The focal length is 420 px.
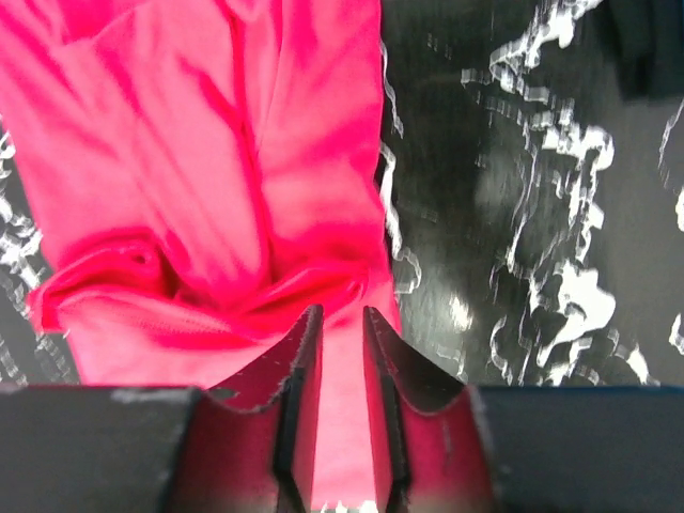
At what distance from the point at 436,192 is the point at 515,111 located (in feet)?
0.167

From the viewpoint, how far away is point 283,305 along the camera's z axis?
224 mm

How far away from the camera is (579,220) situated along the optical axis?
20.1 cm

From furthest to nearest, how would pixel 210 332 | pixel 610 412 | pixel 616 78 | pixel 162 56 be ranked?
pixel 210 332 → pixel 162 56 → pixel 616 78 → pixel 610 412

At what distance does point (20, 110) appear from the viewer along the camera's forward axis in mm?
231

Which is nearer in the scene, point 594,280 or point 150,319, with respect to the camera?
point 594,280

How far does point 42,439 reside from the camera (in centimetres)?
3.2

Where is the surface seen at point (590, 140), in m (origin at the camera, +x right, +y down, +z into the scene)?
(0.111, -0.055, 0.188)

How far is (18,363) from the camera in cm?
31.7

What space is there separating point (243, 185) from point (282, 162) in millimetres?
23

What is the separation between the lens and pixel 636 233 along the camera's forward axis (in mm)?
197

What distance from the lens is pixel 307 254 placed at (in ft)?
0.738

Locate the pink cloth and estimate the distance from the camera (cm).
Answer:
(213, 150), 20.5 cm

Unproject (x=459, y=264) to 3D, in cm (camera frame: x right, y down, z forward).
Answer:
(5.9, 0.2, 22.0)

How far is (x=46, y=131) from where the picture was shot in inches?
8.98

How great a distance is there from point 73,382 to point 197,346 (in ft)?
0.495

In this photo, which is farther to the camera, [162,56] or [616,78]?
[162,56]

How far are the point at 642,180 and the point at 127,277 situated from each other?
264 mm
